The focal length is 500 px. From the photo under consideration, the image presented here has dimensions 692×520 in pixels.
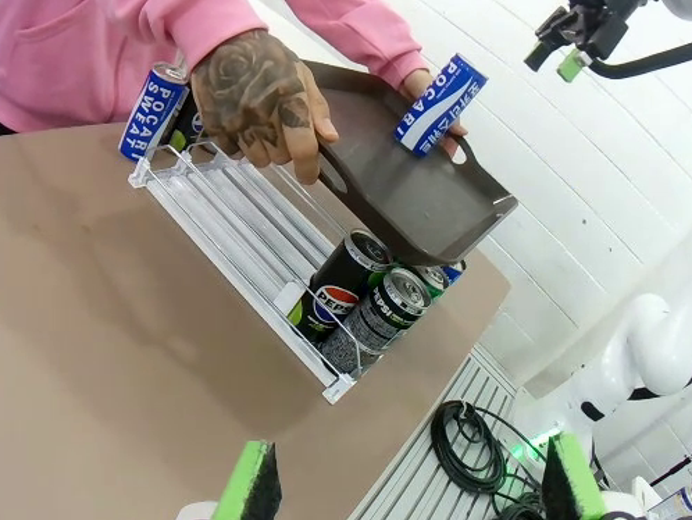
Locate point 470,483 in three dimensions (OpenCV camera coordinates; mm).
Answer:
(210, 369, 765)

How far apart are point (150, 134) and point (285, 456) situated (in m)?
0.434

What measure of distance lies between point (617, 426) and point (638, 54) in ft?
4.921

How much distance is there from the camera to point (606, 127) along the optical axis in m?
1.644

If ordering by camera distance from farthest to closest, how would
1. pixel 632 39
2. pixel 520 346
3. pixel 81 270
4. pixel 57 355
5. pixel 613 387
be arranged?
pixel 520 346, pixel 632 39, pixel 613 387, pixel 81 270, pixel 57 355

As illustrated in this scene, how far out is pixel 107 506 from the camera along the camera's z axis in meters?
0.319

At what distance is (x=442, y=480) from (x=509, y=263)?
138.4cm

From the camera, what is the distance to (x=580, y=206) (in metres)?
1.772

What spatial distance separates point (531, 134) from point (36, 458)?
73.74 inches

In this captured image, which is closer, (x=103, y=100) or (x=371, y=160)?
(x=371, y=160)

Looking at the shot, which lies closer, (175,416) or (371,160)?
(175,416)

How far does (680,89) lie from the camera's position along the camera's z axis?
4.817ft

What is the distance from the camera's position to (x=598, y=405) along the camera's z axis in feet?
2.769

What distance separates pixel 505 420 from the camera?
969mm

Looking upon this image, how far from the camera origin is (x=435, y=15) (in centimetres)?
186.1

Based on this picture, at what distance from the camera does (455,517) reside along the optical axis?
0.710m

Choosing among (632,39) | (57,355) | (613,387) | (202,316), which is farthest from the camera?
(632,39)

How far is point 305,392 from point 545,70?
5.470 feet

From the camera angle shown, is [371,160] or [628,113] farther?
[628,113]

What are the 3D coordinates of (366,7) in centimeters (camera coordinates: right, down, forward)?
(3.2, -38.4, 70.0)

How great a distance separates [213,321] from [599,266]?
1.689 metres

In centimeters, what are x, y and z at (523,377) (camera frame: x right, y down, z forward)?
(78.9, 51.2, 209.7)

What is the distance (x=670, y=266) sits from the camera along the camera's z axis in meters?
1.626
